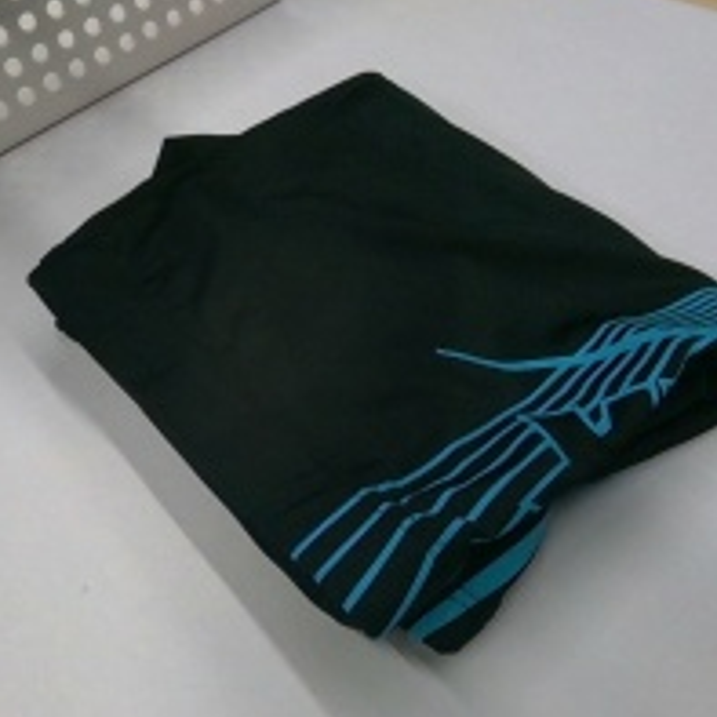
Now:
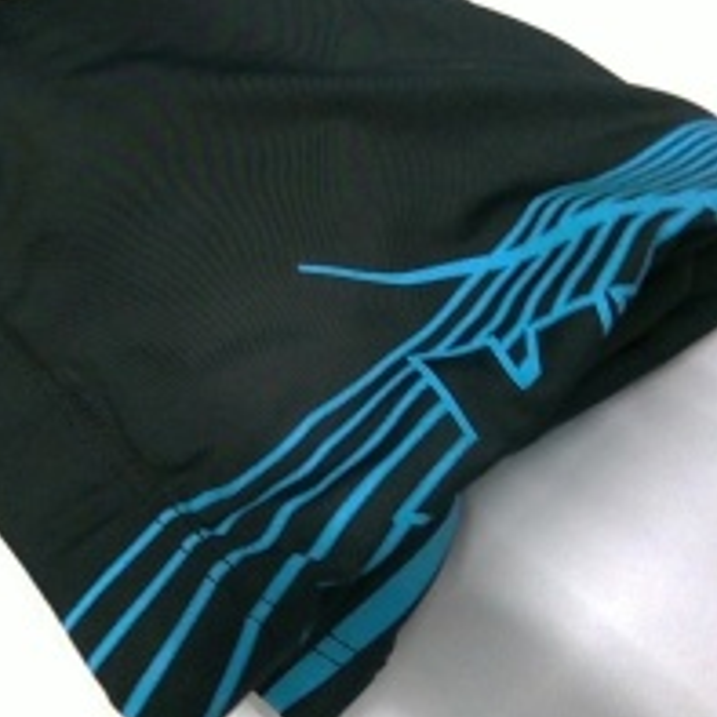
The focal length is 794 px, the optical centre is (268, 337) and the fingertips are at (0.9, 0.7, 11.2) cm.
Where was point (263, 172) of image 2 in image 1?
[407, 285]
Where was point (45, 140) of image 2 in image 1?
[244, 243]
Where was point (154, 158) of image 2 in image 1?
[326, 265]
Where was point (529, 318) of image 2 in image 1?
[602, 395]
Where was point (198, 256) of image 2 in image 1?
[362, 335]
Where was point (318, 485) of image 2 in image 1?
[465, 482]
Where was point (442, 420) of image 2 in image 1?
[546, 451]
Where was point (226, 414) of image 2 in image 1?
[393, 437]
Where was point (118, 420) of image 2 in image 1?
[314, 434]
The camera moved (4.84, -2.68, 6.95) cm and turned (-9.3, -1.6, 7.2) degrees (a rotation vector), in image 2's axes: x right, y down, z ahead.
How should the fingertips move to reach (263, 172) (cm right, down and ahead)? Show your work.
Same point in image 1: (407, 285)
Lens distortion: small
Without the rotation = (407, 285) rotated by (9.3, 1.6, -7.2) degrees = (418, 133)
Disparity in x = 418 − 263 = 155 px
Pixels from centre = 418 − 268 = 150 px
Depth = (focal length × move right − pixels from centre × move ahead) / disparity = (794 × 4.84 − 150 × 6.95) / 155 = (3842.96 − 1042.5) / 155 = 2800.46 / 155 = 18.1 cm
Right of the camera = (x − centre x) × depth / focal length = (263 − 268) × 18.1 / 794 = -0.1 cm
Down from the camera = (y − centre y) × depth / focal length = (172 − 337) × 18.1 / 794 = -3.8 cm
Offset = (right, down, depth) − fingertips = (-0.1, -3.8, 18.1) − (0.9, 0.7, 11.2) = (-1.0, -4.5, 6.9) cm
Between the fingers? no
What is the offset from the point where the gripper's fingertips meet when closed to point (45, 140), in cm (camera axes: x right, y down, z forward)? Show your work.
Same point in image 1: (244, 243)
Lens distortion: small
Without the rotation = (244, 243) rotated by (9.3, 1.6, -7.2) degrees = (246, 112)
Disparity in x = 246 − 45 = 201 px
Pixels from centre = 246 − 268 = -22 px
Depth = (focal length × move right − pixels from centre × move ahead) / disparity = (794 × 4.84 − (-22) × 6.95) / 201 = (3842.96 − (-152.9)) / 201 = 3995.86 / 201 = 19.9 cm
Right of the camera = (x − centre x) × depth / focal length = (45 − 268) × 19.9 / 794 = -5.6 cm
Down from the camera = (y − centre y) × depth / focal length = (140 − 337) × 19.9 / 794 = -4.9 cm
Offset = (right, down, depth) − fingertips = (-5.6, -4.9, 19.9) − (0.9, 0.7, 11.2) = (-6.5, -5.6, 8.7) cm
Between the fingers? no
